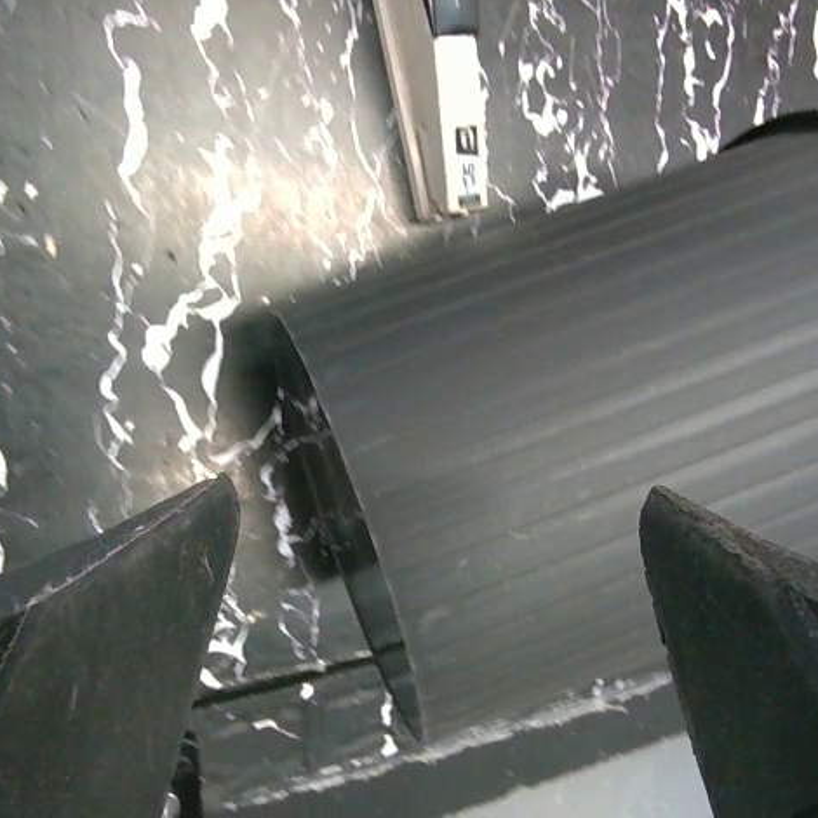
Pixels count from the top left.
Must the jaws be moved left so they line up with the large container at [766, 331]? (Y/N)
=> N
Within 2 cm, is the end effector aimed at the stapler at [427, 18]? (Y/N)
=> Y
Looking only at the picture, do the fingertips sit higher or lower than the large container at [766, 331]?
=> lower
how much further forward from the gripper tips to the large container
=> about 9.2 cm
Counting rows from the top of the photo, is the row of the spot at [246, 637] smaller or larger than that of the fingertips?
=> larger
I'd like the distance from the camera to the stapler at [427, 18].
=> about 31.4 cm
